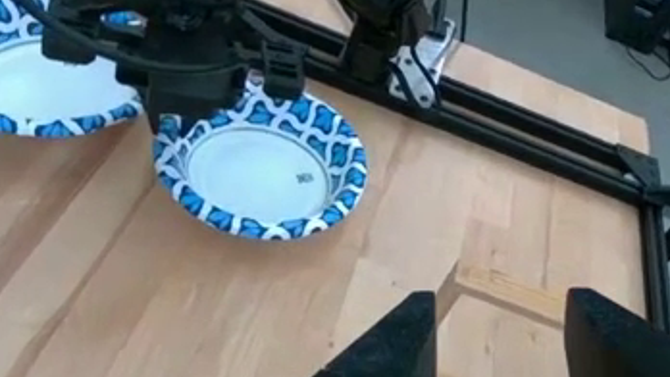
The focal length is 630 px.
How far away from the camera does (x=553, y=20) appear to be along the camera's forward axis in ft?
8.898

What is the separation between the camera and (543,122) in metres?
0.728

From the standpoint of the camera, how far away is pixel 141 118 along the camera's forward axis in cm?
61.7

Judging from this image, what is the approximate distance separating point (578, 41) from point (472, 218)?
2.340 metres

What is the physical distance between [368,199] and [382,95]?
146 mm

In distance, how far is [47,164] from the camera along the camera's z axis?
561 mm

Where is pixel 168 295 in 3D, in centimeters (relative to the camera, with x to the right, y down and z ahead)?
(-12.6, 8.3, 50.6)

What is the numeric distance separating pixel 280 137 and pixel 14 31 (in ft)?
0.843

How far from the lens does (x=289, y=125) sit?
0.625m

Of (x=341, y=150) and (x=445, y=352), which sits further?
(x=341, y=150)

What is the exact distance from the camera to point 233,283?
20.63 inches

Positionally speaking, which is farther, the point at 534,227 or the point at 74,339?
the point at 534,227

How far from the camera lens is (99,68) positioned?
0.643m

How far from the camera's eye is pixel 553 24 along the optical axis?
2.699 meters

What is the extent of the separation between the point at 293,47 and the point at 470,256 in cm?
25.4

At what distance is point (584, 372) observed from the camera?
8.8cm

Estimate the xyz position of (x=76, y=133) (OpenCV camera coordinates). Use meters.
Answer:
(-0.204, -0.043, 0.541)

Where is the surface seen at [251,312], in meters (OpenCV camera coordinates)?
(-0.064, 0.099, 0.510)

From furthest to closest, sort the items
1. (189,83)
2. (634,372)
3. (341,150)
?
(341,150)
(189,83)
(634,372)

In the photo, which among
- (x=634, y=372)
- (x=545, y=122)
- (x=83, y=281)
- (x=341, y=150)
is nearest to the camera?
(x=634, y=372)

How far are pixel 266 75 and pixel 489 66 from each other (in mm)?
399

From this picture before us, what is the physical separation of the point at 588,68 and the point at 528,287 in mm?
2435
